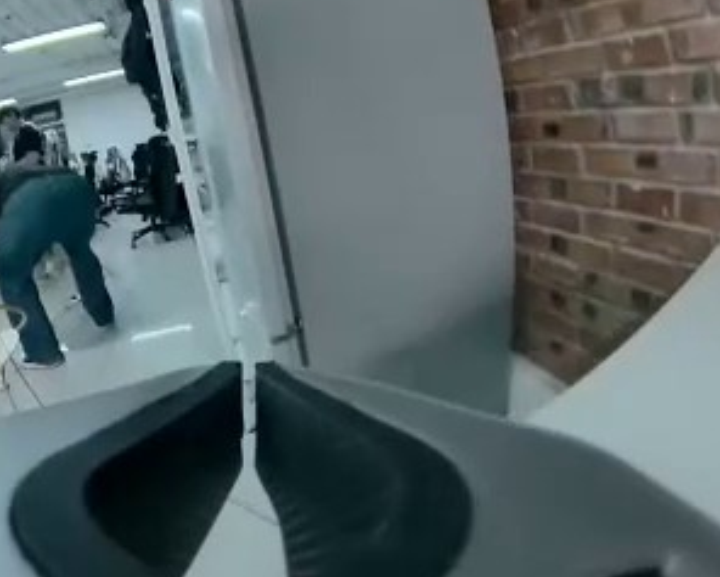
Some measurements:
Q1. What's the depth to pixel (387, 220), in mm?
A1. 614

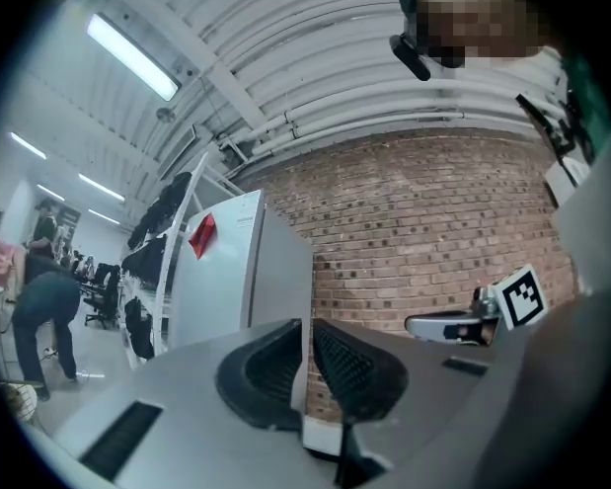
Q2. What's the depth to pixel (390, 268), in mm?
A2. 781

